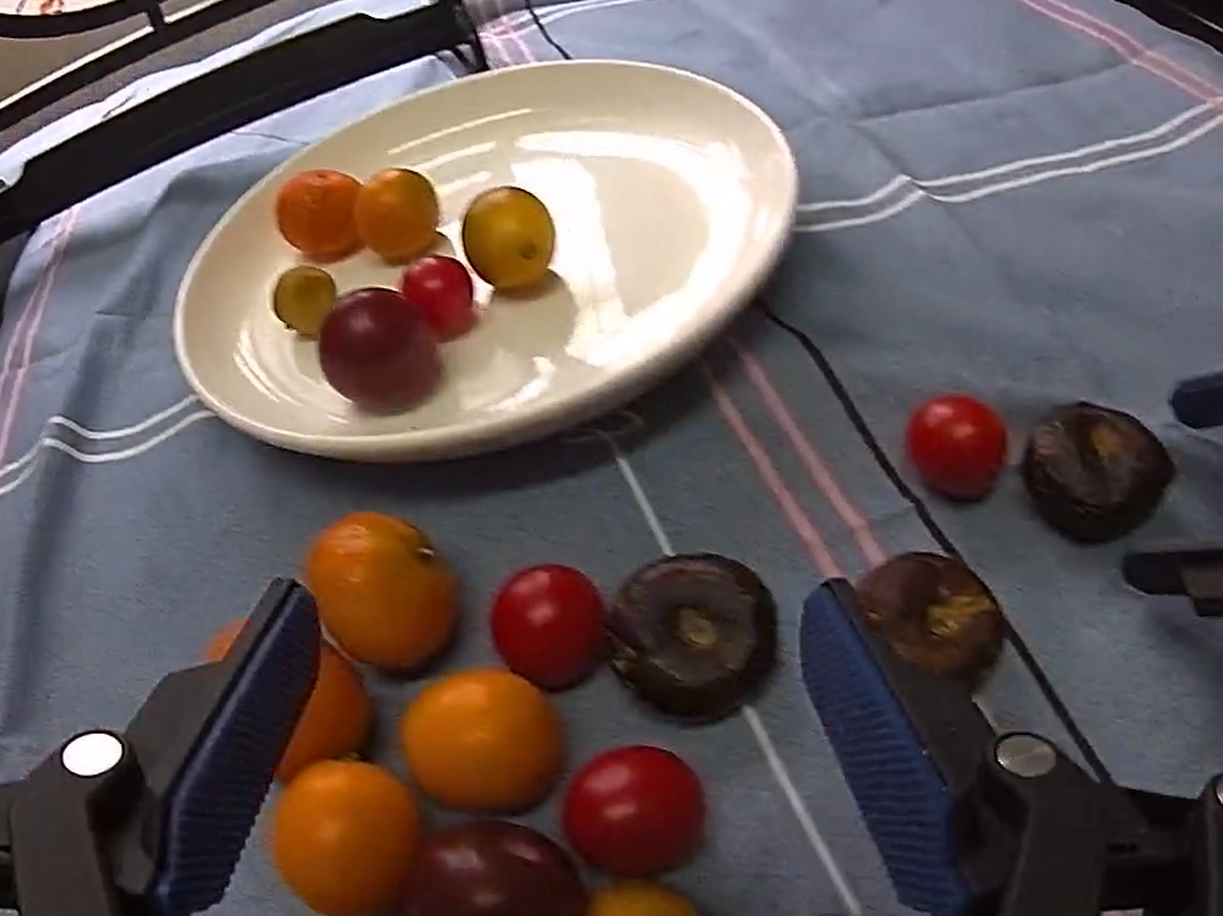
If a line-scan sensor read this frame column by column starting from the left edge, which would it capture first, the red cherry tomato seen at 632,809 or the large orange mandarin seen at 382,588?
the large orange mandarin
From the camera's angle, does the large orange mandarin seen at 382,588 head right if it's pushed away from the dark fruit seen at 690,624?
no
Reading the picture downward from its upper edge, which comes last, the dark fruit seen at 690,624 or the red cherry tomato seen at 632,809?
the red cherry tomato
